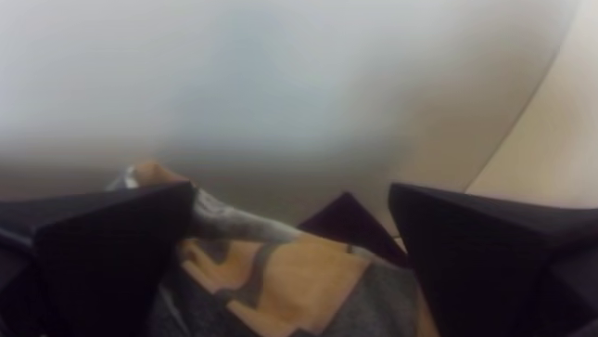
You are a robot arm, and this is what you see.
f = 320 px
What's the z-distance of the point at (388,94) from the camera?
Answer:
34.2cm.
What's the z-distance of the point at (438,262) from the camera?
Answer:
8.1cm.
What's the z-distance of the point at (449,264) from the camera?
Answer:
7.6cm.
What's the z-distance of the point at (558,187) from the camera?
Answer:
52.6cm.
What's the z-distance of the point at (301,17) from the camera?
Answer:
25.3cm.
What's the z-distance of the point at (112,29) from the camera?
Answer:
22.4cm.
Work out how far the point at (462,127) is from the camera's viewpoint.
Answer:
42.2cm.
